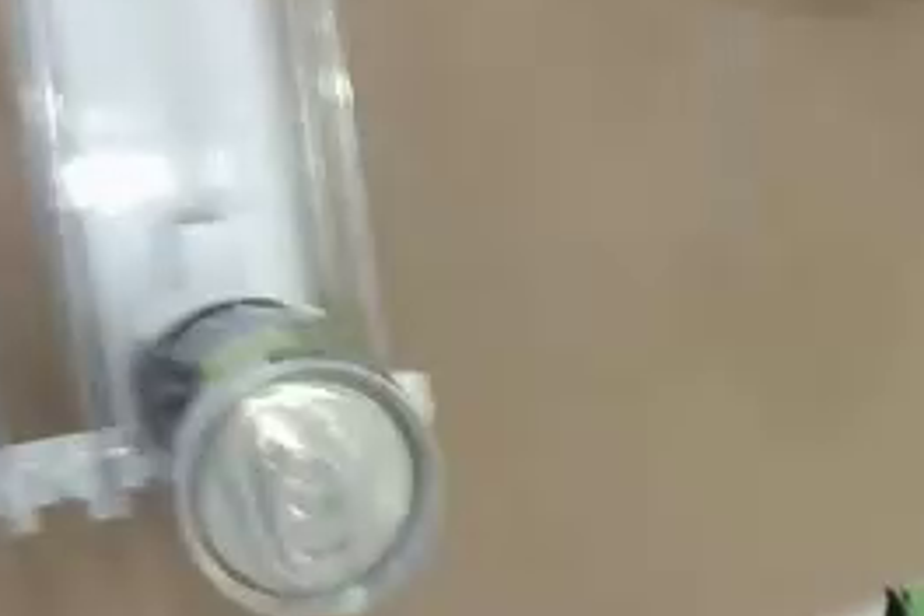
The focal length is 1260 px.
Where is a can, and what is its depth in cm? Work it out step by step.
Location: (306, 460)
Edges: (173, 496), (426, 414)
Size in the image = √((426 - 173)² + (496 - 414)²) = 266 px
True size ≈ 5.4 cm
Depth = focal length × true size / size in the image = 1260 × 5.4 / 266 = 25.6 cm
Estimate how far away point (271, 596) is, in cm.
25.1
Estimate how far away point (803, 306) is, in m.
0.463
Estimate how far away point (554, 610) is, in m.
0.438
